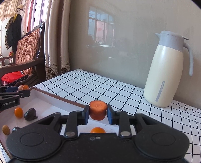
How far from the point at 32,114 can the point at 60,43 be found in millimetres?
505

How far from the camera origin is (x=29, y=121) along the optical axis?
199 mm

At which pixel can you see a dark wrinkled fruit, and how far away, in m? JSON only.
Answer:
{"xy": [30, 114], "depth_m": 0.198}

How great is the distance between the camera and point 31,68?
0.661m

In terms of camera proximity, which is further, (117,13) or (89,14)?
(89,14)

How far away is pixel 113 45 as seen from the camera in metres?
0.450

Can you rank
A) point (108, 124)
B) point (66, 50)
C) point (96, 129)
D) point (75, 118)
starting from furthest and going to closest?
point (66, 50), point (108, 124), point (96, 129), point (75, 118)

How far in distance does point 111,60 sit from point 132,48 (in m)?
0.134

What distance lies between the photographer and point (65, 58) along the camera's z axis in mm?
593

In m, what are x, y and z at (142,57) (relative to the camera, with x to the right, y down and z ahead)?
(0.206, -0.130, 0.392)

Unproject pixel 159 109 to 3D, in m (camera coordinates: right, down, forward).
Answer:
(0.230, 0.089, 0.286)

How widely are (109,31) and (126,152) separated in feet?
1.672

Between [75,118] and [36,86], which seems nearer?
[75,118]

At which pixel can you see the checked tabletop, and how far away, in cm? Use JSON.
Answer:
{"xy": [100, 87], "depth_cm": 40.6}

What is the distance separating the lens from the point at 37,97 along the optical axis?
0.292m

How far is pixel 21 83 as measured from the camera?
1.895 ft

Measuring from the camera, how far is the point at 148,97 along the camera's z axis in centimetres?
32.0

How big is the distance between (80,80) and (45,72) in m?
0.439

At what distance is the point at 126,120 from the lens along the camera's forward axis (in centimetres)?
7.6

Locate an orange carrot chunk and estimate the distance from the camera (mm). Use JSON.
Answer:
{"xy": [98, 110], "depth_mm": 130}
